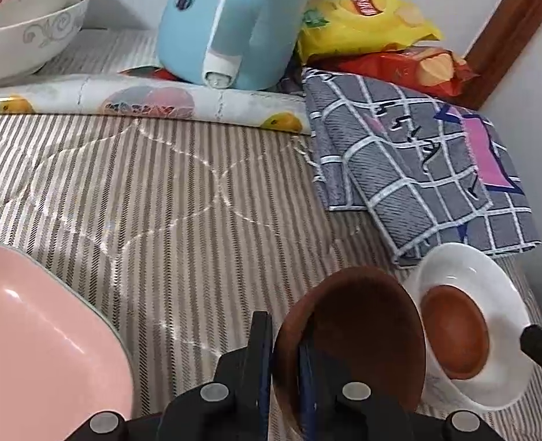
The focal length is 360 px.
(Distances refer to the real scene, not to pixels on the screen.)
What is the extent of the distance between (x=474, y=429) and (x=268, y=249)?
0.660 ft

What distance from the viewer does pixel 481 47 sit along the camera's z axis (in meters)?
0.48

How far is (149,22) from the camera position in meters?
0.39

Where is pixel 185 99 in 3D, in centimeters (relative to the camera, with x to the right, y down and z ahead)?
(-7.3, -10.3, 28.4)

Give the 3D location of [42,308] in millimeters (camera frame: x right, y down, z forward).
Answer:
(-126, 47, 162)

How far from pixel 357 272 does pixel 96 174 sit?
209 millimetres

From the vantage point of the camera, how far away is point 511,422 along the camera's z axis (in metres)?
0.22

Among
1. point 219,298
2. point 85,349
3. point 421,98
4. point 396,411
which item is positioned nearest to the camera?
point 396,411

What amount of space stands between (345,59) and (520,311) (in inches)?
12.79

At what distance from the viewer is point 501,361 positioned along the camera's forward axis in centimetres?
20.9

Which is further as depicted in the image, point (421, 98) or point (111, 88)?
point (421, 98)

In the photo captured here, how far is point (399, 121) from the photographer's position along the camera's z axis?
1.034 ft

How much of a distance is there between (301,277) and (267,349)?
6.02 inches

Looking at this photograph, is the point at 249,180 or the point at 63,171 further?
the point at 249,180

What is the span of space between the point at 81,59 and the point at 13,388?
0.33m

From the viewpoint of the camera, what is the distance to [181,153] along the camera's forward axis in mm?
282

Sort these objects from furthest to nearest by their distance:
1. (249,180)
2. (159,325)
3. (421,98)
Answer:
(421,98)
(249,180)
(159,325)

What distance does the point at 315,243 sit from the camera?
269 mm

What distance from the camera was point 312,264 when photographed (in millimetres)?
256

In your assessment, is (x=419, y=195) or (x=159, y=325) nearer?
(x=159, y=325)

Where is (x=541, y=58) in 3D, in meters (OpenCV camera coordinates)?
(0.428, -0.264, 0.401)

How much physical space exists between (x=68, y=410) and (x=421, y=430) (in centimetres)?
17.0

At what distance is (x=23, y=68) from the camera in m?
0.24
